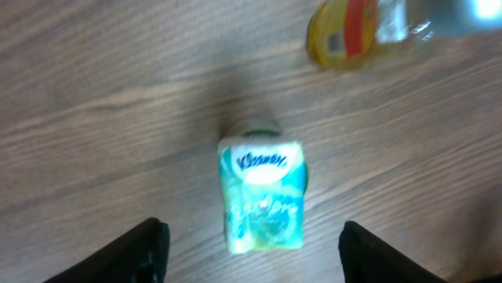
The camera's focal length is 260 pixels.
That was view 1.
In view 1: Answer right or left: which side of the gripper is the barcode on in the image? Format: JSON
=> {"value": "right"}
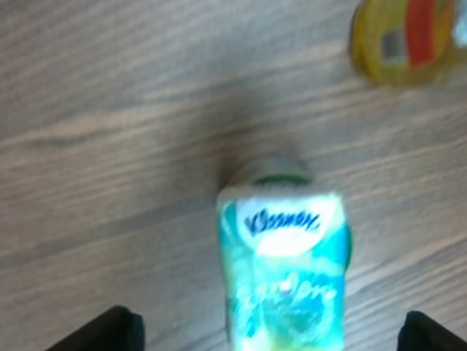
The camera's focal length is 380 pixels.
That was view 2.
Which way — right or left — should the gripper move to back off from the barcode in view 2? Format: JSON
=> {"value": "left"}
